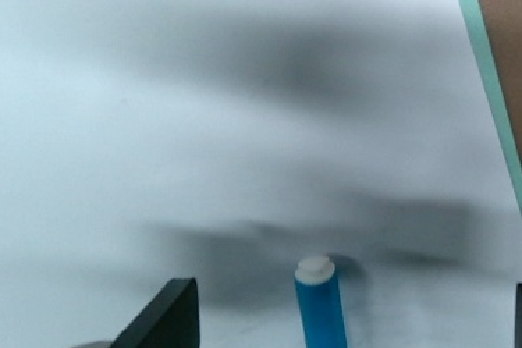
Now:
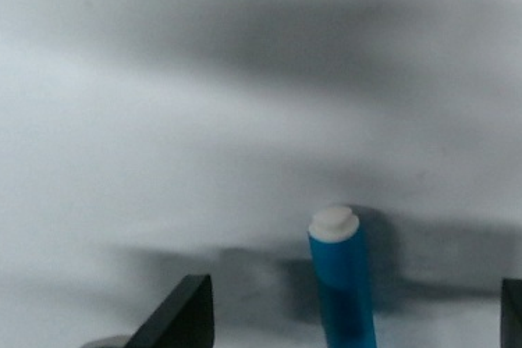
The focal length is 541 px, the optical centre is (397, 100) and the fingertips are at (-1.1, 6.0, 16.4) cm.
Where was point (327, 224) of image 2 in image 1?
[310, 270]
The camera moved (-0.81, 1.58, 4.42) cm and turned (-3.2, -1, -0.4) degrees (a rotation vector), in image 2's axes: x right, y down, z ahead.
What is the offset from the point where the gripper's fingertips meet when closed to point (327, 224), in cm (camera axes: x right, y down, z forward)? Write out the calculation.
Same point in image 1: (310, 270)
Lens distortion: small, but the shift is too small to rely on once the turn is undone
Estimated depth ~ 16.2 cm
Right of the camera = (x - centre x) * depth / focal length = (327 - 397) * 16.2 / 541 = -2.1 cm
Down from the camera = (y - centre y) * depth / focal length = (224 - 100) * 16.2 / 541 = 3.7 cm
Offset = (right, down, depth) - fingertips = (-2.1, 3.7, 16.2) - (-1.1, 6.0, 16.4) = (-1.0, -2.3, -0.2) cm
Is that point where the fingertips would close? no
